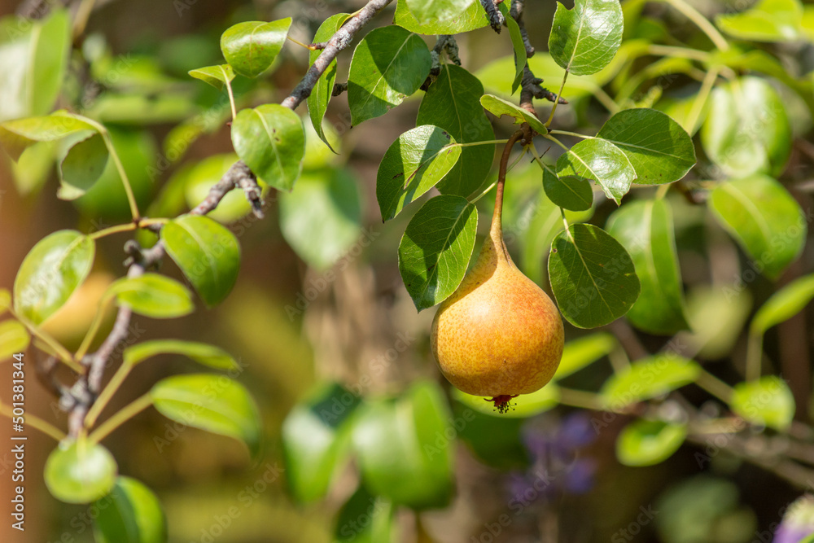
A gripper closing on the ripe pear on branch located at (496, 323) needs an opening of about 0.056m.
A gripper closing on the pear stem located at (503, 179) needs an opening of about 0.004m.
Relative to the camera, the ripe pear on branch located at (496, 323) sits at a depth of 0.360m.
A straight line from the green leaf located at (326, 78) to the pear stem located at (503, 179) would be 0.090m long.
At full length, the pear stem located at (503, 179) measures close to 0.045m.
